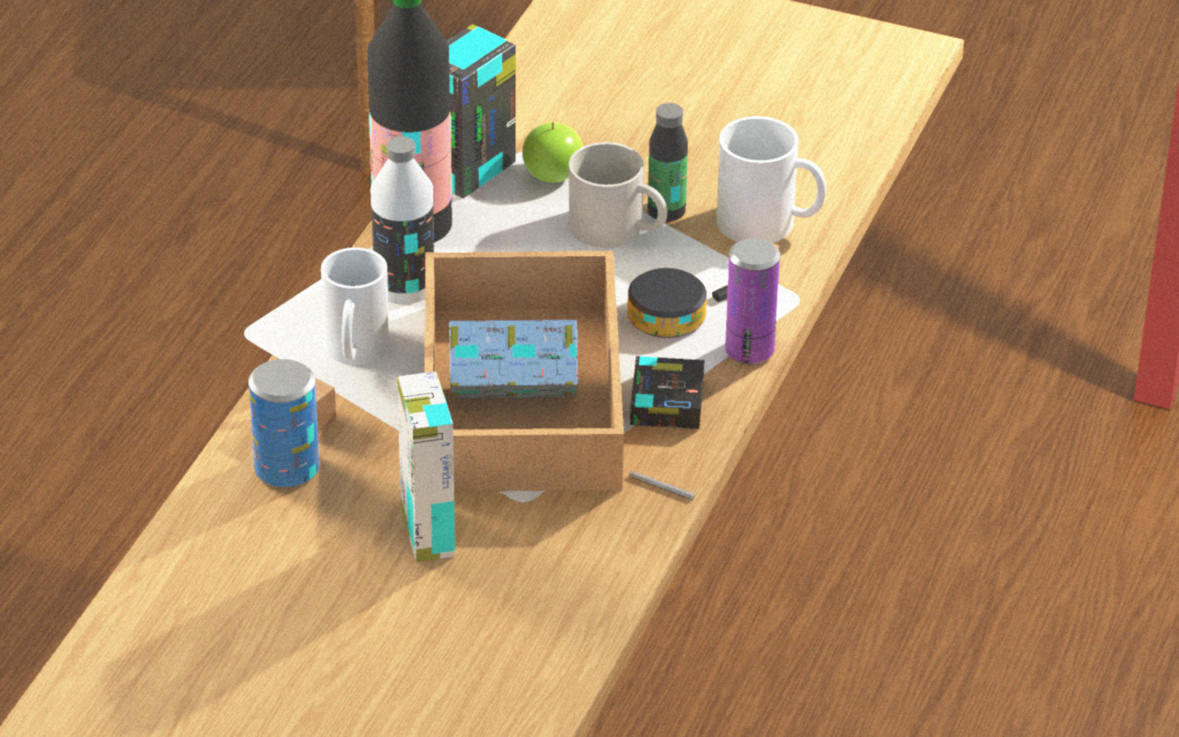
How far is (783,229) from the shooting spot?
397.1 centimetres

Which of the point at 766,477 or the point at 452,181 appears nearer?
the point at 452,181

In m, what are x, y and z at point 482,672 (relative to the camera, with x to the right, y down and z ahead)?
(-0.103, 0.292, 3.445)

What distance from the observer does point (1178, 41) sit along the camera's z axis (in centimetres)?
589.8

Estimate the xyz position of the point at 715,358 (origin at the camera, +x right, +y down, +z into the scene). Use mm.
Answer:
(133, -10, 3815)

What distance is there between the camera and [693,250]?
3.960 metres

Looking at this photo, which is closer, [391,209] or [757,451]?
[391,209]

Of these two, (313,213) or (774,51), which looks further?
(313,213)

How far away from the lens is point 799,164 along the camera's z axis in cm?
392.6

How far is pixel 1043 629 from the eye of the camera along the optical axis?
189.67 inches

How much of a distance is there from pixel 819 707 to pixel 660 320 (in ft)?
3.386

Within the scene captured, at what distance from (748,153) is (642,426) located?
0.416m

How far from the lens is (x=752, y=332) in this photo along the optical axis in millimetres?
3774

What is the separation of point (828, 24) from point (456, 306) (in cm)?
70.5

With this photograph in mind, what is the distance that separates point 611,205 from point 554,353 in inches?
11.31

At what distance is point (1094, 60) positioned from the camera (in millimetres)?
5855

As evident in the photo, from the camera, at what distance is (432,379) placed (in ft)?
11.523
